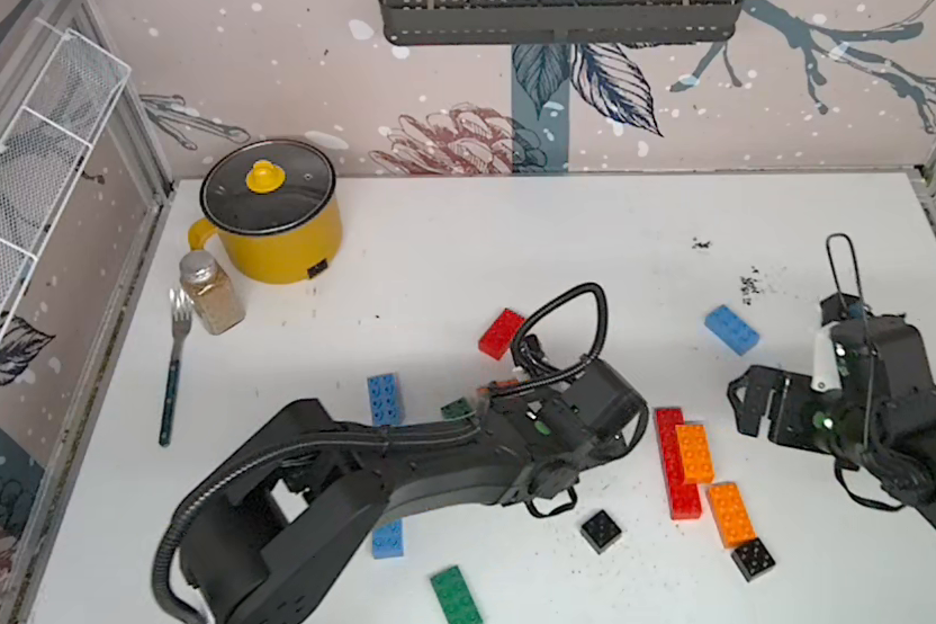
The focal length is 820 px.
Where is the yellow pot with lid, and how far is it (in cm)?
(270, 221), 101.7 cm
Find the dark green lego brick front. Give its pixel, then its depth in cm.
(462, 615), 82.2 cm
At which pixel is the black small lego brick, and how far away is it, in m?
(600, 527), 0.870 m
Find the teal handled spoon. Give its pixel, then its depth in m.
(180, 308), 1.075 m
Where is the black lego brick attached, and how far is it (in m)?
(753, 558), 0.851 m
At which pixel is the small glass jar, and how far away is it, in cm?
(216, 301), 101.6 cm
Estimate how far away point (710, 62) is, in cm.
113.4
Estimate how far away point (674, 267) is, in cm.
111.9
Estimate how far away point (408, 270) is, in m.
1.116
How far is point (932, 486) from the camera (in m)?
0.574
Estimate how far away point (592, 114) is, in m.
1.196
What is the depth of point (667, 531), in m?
0.888
